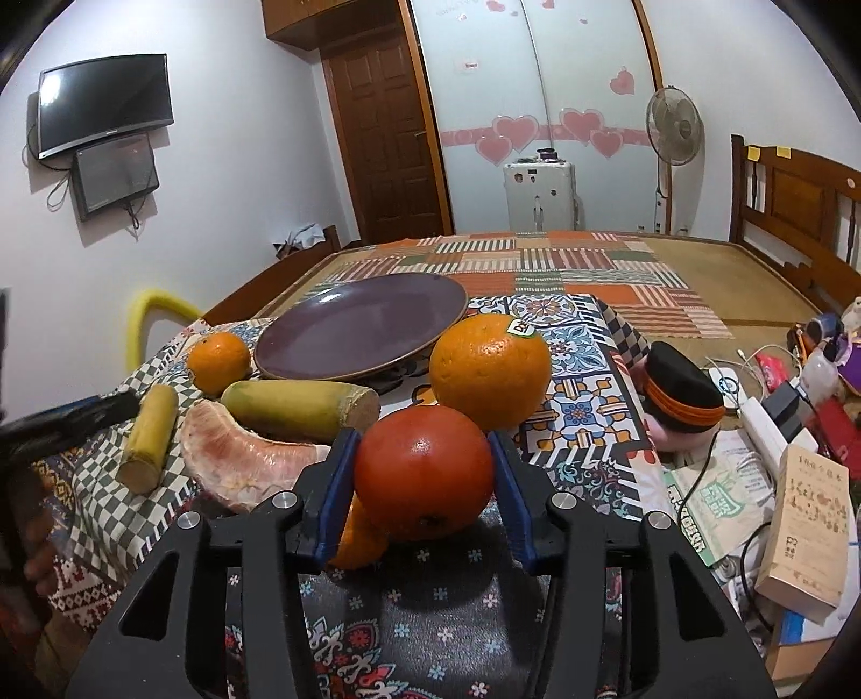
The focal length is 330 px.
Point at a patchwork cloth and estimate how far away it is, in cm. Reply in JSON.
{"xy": [581, 377], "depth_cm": 20.0}
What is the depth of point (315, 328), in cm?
31.5
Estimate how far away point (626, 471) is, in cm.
13.5
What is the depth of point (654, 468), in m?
0.130
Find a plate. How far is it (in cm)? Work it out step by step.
Location: (361, 326)
Edge pixels: (256, 364), (464, 289)
Size in pixels = √((464 − 256)² + (364 − 289)²) = 221 px
Actual size ≈ 18.8 cm
Depth = focal length × actual size / size in pixels = 330 × 18.8 / 221 = 28.1 cm
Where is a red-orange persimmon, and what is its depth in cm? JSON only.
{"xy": [424, 473], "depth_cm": 9.1}
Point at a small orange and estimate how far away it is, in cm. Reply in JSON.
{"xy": [358, 538], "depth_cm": 11.3}
